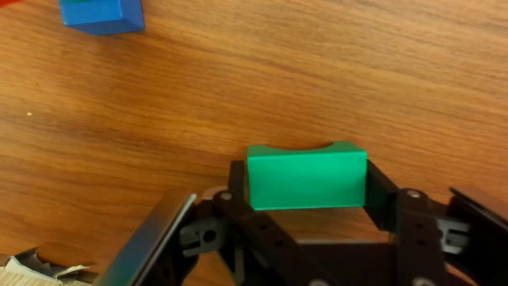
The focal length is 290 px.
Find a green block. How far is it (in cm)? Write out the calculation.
Location: (307, 182)
Edge pixels: (305, 149), (308, 208)
Size in pixels = sqrt((308 - 305)^2 + (208 - 149)^2) = 59 px
Physical size ≈ 3.1 cm
Distance = focal length * physical size / size in pixels = 290 * 3.1 / 59 = 15.2 cm
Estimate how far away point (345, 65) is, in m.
0.166
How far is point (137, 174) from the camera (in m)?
0.179
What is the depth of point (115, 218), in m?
0.184
